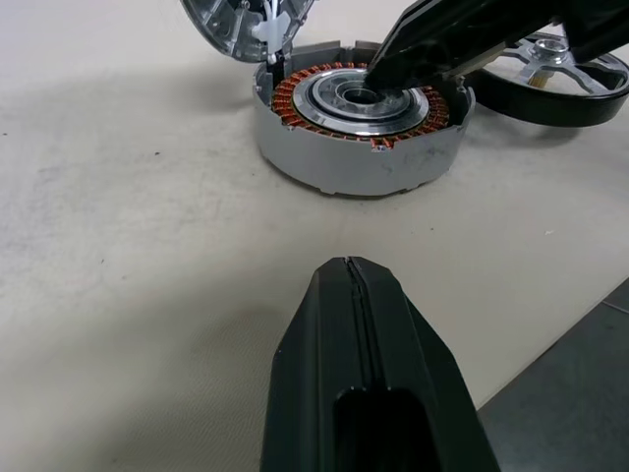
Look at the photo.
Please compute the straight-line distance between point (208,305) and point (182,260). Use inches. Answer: Approx. 0.9 inches
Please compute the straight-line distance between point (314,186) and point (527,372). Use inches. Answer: Approx. 4.0 inches
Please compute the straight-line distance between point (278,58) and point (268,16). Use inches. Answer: Approx. 0.7 inches
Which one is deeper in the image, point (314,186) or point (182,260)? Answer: Point (314,186)
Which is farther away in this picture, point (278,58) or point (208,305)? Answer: Point (278,58)
